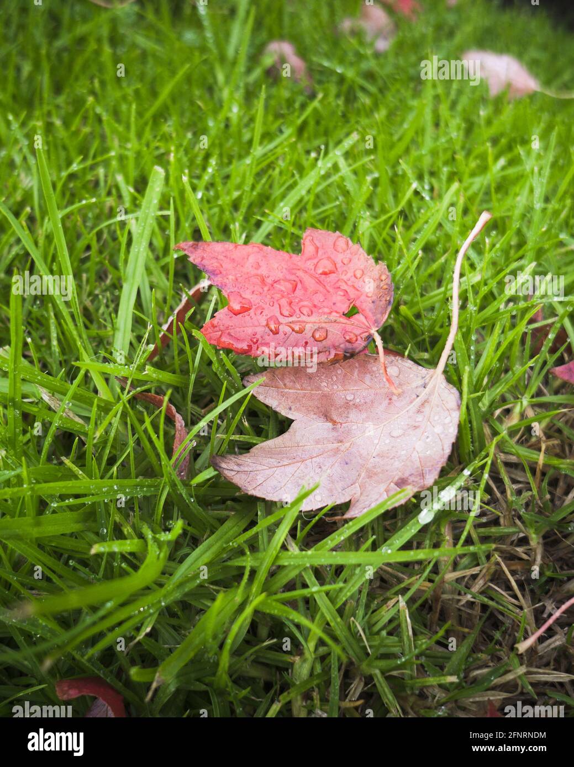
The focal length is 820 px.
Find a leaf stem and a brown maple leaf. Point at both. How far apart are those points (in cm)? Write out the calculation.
Leaf stem: at (456, 288), depth ≈ 19.2 cm
Brown maple leaf: at (354, 429), depth ≈ 18.4 cm
Gap in the image plane ≈ 4.0 cm
Depth gap = 19.2 − 18.4 = 0.8 cm
Straight-line distance = √(gap in the image plane² + depth gap²) = √(4.0² + 0.8²) = 4.1 cm
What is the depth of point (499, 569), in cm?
19.2
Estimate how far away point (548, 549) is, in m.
0.20
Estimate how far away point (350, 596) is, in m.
0.18
